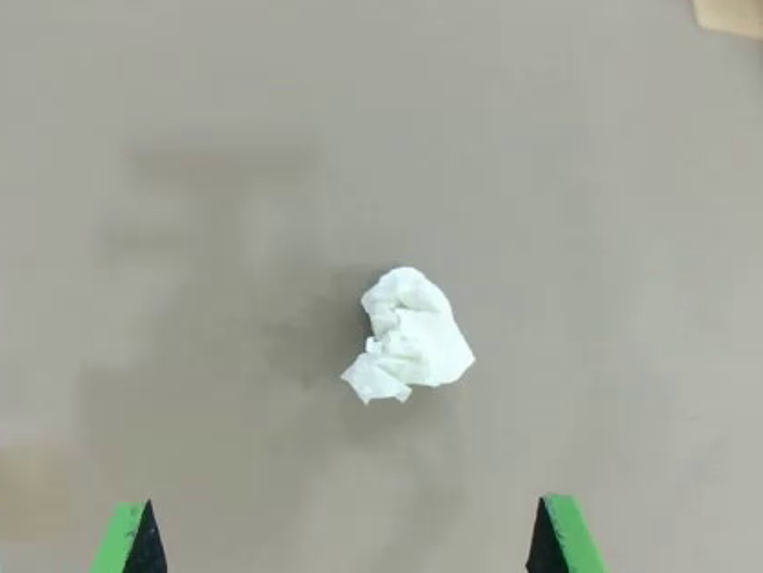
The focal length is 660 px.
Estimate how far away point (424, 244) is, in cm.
29.5
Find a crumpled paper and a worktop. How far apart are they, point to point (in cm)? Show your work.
Crumpled paper: at (407, 337), depth ~ 26.5 cm
Worktop: at (227, 97), depth ~ 27.2 cm
Gap in the image plane ~ 13.0 cm
Depth gap = 27.2 - 26.5 = 0.7 cm
Straight-line distance = sqrt(gap in the image plane**2 + depth gap**2) = sqrt(13.0**2 + 0.7**2) = 13.0 cm
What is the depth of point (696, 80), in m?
0.318
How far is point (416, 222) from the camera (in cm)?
29.4
